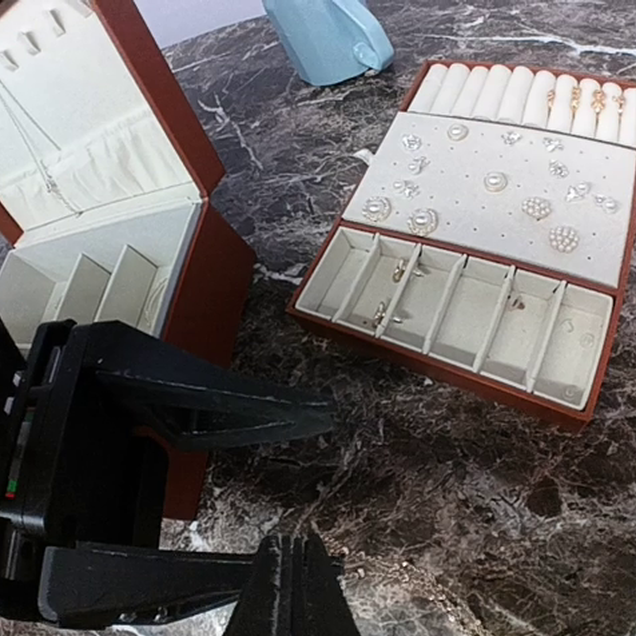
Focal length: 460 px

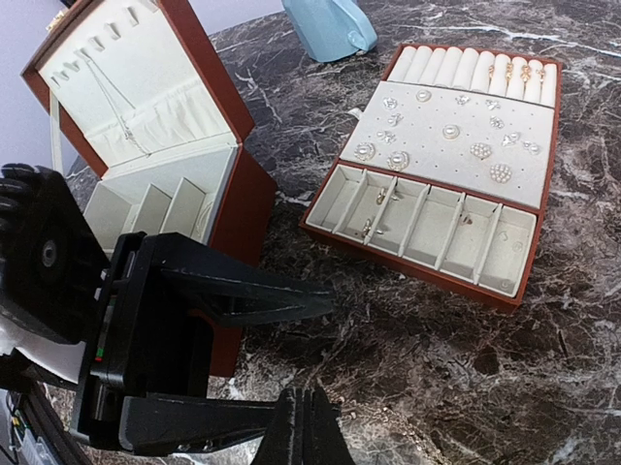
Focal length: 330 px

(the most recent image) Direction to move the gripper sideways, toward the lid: left.
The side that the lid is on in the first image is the left.
